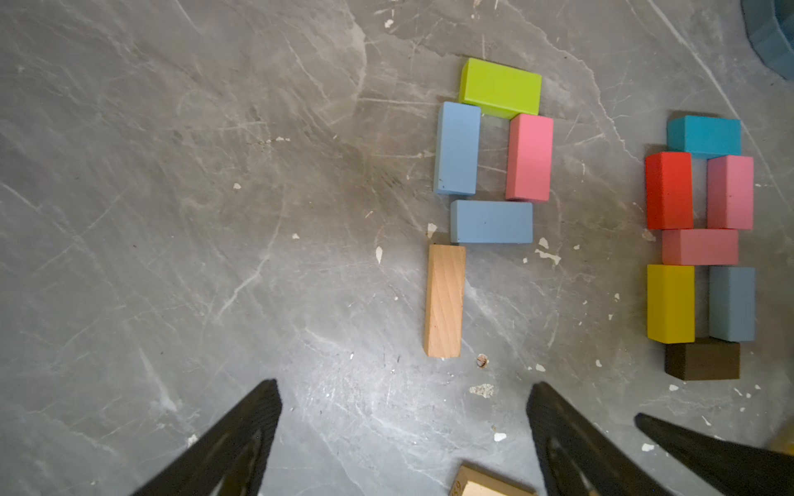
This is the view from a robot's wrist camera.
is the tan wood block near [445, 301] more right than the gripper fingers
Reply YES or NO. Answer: YES
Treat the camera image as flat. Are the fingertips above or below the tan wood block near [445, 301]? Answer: below
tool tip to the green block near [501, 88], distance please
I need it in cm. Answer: 20.7 centimeters
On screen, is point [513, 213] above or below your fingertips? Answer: above
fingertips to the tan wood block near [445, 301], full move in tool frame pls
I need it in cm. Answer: right by 3.3 centimeters, down by 3.8 centimeters and forward by 9.7 centimeters
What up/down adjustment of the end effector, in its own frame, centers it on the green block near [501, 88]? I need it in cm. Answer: up by 9.0 centimeters
